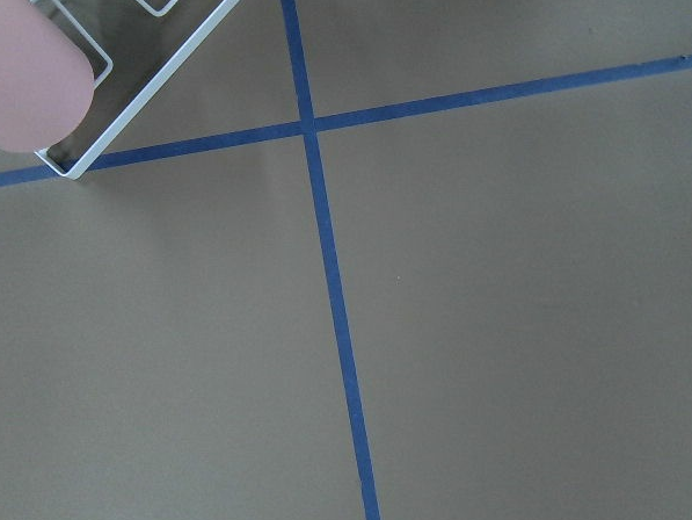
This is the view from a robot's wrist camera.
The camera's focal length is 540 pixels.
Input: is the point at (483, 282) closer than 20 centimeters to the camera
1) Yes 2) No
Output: 2
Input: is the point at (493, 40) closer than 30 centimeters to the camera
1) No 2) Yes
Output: 1
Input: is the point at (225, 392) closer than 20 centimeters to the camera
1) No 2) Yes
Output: 1
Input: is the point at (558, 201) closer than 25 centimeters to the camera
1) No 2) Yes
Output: 1
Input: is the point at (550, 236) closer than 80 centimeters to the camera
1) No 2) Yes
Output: 2
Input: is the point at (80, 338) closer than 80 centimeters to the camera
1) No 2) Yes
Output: 2
